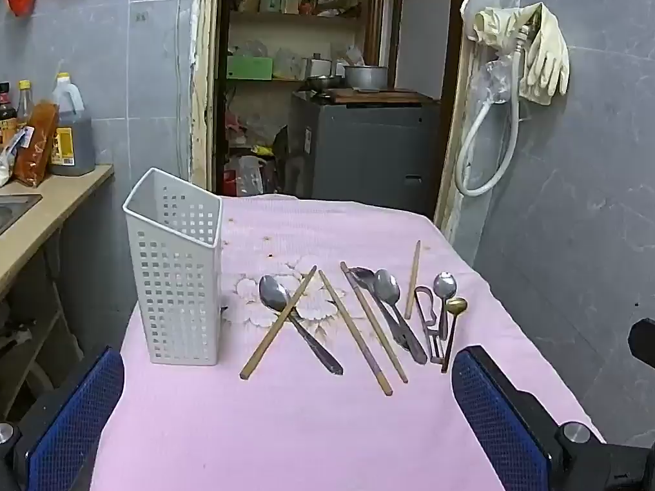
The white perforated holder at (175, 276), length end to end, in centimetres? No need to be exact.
20 centimetres or so.
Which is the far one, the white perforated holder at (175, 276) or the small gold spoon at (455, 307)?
Probably the small gold spoon.
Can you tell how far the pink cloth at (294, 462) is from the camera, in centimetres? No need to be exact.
The depth is 28 centimetres.
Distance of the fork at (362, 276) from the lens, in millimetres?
532 millimetres or so.
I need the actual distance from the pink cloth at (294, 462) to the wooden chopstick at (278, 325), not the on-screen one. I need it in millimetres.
About 179 millimetres.
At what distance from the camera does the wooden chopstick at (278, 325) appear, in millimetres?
441 millimetres from the camera.
